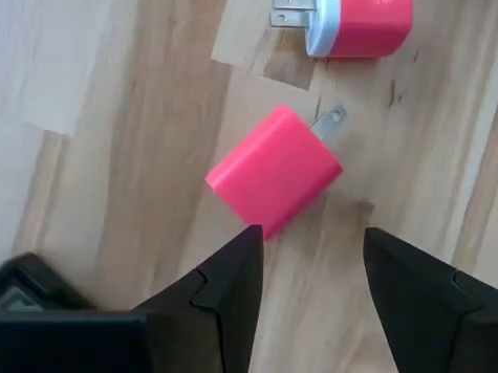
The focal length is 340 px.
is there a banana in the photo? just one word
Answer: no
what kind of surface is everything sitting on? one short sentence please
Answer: it's a light wooden surface with visible grain.
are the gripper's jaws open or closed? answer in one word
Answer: open
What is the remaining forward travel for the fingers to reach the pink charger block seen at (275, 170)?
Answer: 0.9 inches
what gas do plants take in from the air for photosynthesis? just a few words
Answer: carbon dioxide
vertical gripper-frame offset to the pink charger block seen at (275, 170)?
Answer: up by 0.7 inches
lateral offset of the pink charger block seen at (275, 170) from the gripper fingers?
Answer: left by 0.5 inches
